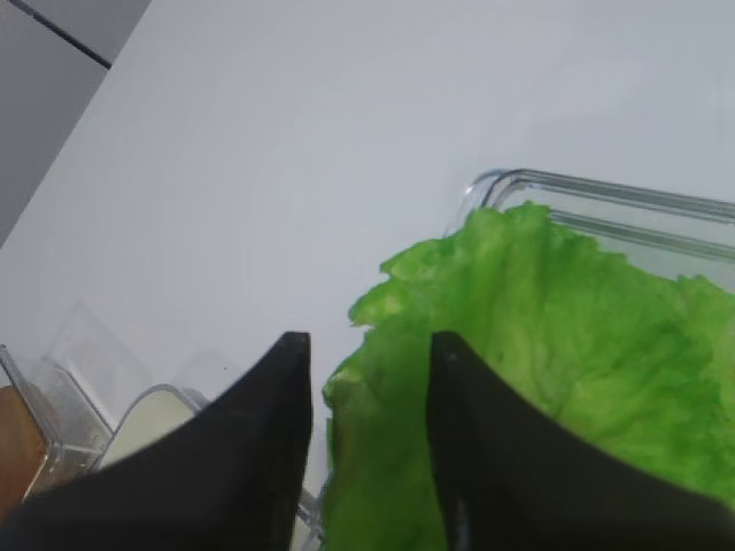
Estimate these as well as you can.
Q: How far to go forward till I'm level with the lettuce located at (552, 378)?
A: The lettuce located at (552, 378) is 2.7 cm ahead.
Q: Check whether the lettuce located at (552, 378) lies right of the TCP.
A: yes
